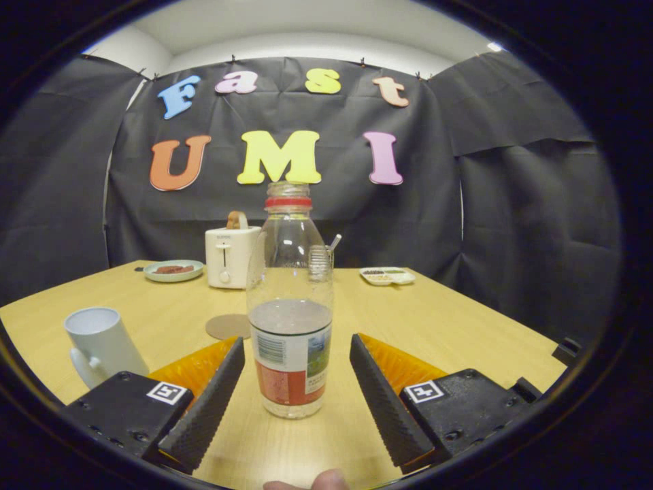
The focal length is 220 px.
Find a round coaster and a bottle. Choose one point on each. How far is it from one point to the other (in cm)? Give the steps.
Round coaster: pixel (227, 325), depth ≈ 34.3 cm
Bottle: pixel (291, 266), depth ≈ 13.7 cm
Difference in the image plane ≈ 17.1 cm
Depth difference = 34.3 − 13.7 = 20.6 cm
Distance = √(difference in the image plane² + depth difference²) = √(17.1² + 20.6²) = 26.8 cm
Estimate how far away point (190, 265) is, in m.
0.679
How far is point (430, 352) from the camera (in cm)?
24.2
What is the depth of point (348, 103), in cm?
82.1
